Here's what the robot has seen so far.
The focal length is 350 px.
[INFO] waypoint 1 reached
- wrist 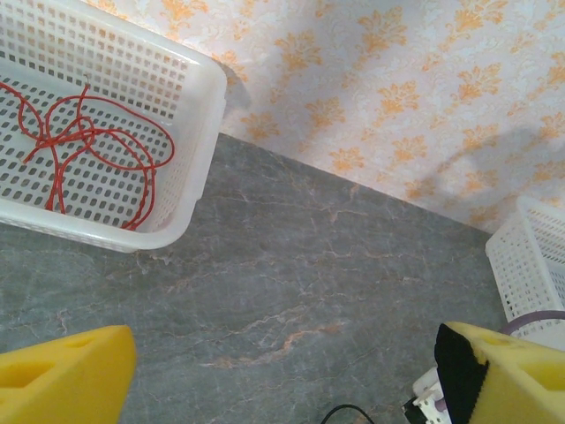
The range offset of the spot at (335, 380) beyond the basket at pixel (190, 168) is 5.5 centimeters.
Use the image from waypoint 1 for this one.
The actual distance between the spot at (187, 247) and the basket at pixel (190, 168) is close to 10.6 centimeters.
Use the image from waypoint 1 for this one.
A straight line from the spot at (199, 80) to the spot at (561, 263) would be 75.1 centimeters long.
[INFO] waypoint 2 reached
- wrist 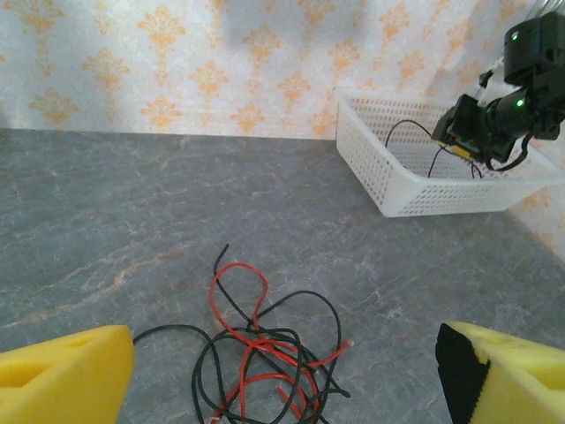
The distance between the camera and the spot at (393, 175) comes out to 47.5 centimeters.
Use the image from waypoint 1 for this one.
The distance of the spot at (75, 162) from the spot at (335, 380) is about 38.1 centimeters.
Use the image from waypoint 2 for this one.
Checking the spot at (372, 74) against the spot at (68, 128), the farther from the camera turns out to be the spot at (372, 74).
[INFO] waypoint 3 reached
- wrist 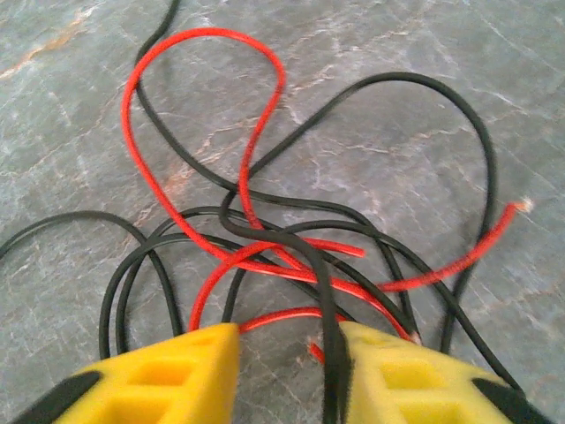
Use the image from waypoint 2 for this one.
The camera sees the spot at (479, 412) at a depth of 7.4 centimeters.
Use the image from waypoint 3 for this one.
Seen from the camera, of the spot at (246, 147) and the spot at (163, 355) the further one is the spot at (246, 147).
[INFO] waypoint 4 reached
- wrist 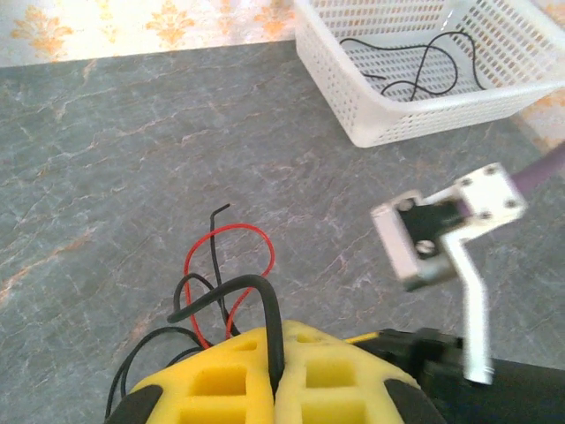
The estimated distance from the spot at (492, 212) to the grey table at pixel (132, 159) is 33.8 centimeters.
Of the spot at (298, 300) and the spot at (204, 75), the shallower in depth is the spot at (298, 300).
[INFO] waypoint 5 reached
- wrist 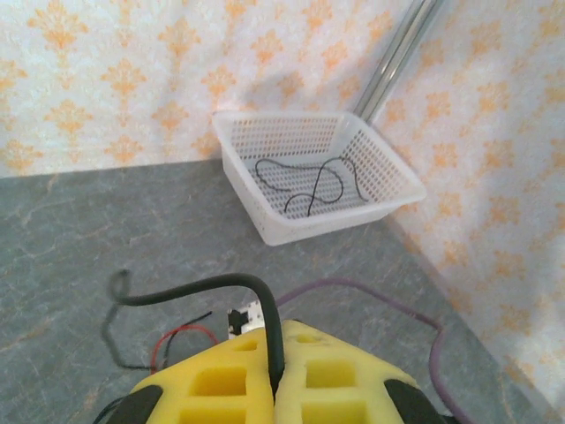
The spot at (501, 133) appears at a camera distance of 55.9 centimeters.
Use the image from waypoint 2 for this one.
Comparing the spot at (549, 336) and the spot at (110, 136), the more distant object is the spot at (110, 136).
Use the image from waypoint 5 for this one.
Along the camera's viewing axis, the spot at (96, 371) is 37.4 centimeters out.
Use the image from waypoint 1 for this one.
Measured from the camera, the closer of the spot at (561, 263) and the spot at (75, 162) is the spot at (75, 162).
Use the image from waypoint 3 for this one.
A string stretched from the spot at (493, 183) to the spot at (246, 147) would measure 10.0 centimeters.
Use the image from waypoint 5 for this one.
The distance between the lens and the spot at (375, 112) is 75.3 centimeters.
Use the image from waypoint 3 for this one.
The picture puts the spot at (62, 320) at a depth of 14.1 centimeters.
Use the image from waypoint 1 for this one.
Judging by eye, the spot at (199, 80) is 41.8 centimeters from the camera.
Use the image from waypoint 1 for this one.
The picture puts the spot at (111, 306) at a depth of 33.5 centimeters.
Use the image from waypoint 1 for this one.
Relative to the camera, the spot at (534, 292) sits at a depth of 49.7 centimeters.
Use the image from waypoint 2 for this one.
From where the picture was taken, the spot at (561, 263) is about 57.0 centimeters away.
